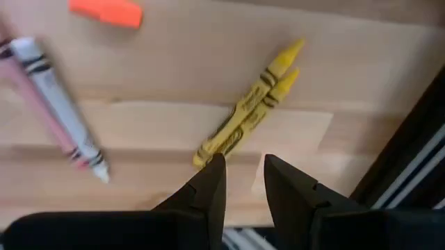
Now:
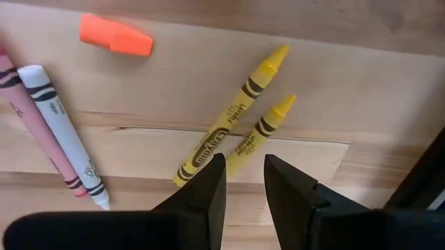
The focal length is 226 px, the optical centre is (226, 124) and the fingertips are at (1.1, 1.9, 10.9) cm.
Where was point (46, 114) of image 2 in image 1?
[42, 87]
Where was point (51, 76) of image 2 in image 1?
[44, 47]
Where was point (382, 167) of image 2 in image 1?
[364, 134]
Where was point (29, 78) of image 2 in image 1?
[22, 50]
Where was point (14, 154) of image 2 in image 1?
[13, 127]
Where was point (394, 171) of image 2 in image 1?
[375, 139]
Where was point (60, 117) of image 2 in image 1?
[56, 90]
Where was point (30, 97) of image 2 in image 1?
[24, 70]
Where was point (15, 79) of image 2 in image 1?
[8, 51]
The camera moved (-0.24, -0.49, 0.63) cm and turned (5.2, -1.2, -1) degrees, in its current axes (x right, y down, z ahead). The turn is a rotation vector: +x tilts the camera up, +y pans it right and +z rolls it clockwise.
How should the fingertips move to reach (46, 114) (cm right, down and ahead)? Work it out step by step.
Same point in image 1: (42, 87)
Lens distortion: small
Corrected for the turn = (42, 87) rotated by (-5.2, 1.2, 1) degrees = (52, 105)
Disparity in y = 105 - 114 = -9 px, too small to triangulate
Estimated depth ≈ 9.9 cm
Right of the camera = (x - centre x) × depth / focal length = (46 - 226) × 9.9 / 226 = -7.9 cm
Down from the camera = (y - centre y) × depth / focal length = (114 - 124) × 9.9 / 226 = -0.4 cm
From the fingertips = (right, down, depth) - fingertips = (-7.9, -0.4, 9.9) - (1.1, 1.9, 10.9) = (-9.0, -2.3, -1.0) cm
Between the fingers? no
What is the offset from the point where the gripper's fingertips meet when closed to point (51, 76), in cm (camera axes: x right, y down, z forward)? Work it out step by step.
Same point in image 1: (44, 47)
Lens distortion: small
Corrected for the turn = (44, 47) rotated by (-5.2, 1.2, 1) degrees = (57, 67)
Disparity in y = 67 - 76 = -9 px, too small to triangulate
Estimated depth ≈ 9.7 cm
Right of the camera ≈ -7.7 cm
Down from the camera ≈ -2.1 cm
From the fingertips = (right, down, depth) - fingertips = (-7.7, -2.1, 9.7) - (1.1, 1.9, 10.9) = (-8.8, -4.0, -1.2) cm
Between the fingers? no
